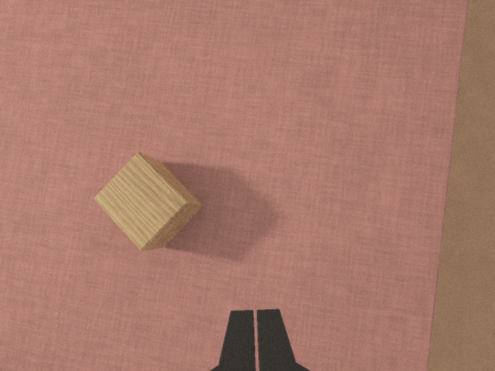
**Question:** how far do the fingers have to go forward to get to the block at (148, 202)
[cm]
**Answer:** Estimated 17.9 cm.

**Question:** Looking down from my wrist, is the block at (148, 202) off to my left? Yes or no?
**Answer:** Yes.

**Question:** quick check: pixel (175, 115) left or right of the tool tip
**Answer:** Pixel (175, 115)? left.

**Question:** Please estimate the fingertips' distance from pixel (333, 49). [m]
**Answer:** 0.280 m in a straight line.

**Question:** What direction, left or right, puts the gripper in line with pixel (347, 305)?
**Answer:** The answer is right.

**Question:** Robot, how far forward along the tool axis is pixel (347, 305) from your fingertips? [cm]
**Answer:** I'd say 16.7 cm.

